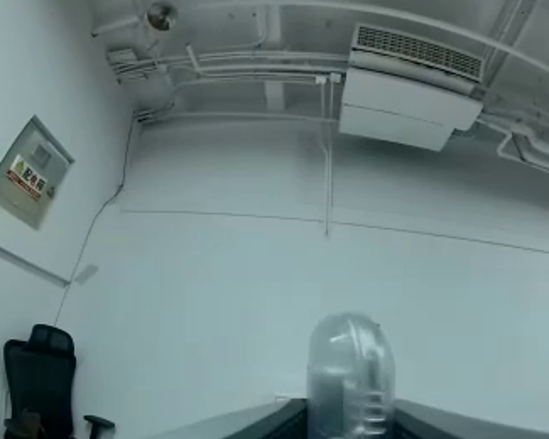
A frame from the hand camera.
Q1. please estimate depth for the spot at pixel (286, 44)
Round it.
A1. The camera is 178 centimetres from the spot at pixel (286, 44).

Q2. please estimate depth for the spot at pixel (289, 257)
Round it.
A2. The camera is 164 centimetres from the spot at pixel (289, 257).

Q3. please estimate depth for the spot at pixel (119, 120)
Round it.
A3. The camera is 206 centimetres from the spot at pixel (119, 120).

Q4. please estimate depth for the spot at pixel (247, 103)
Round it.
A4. The camera is 225 centimetres from the spot at pixel (247, 103).

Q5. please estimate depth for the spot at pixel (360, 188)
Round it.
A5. The camera is 188 centimetres from the spot at pixel (360, 188).

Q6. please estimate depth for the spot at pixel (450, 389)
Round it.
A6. The camera is 108 centimetres from the spot at pixel (450, 389).

